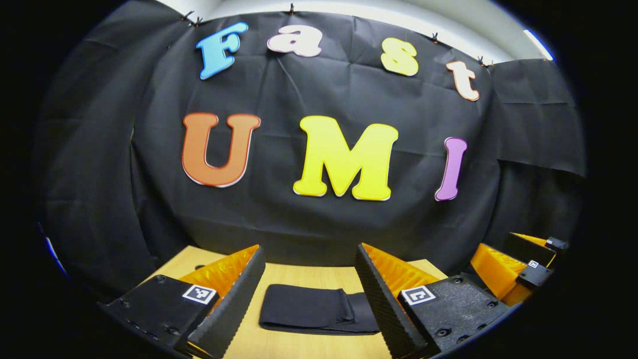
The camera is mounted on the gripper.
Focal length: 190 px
Which of the spot at pixel 222,95 and the spot at pixel 413,135 is at the front, depth-wise?
spot at pixel 222,95
Camera distance of the spot at pixel 385,126 (millimetres)? Just the number.
649
Distance between the spot at pixel 350,37 and the spot at pixel 173,156 please
Give it in millimetres. Just the number.
912
Judge whether the spot at pixel 173,156 lies more than 1000 millimetres away from the camera. (Y/N)
N
What depth does the camera see the spot at pixel 350,37 at (millimetres)? Just the number.
556
Tell me the distance from the viewpoint to the spot at pixel 179,59. Give it in millimetres. Just the number.
461
Tell me how far into the scene the spot at pixel 236,229 sits, measured from the camera. Give it in millimetres. Just the number.
647
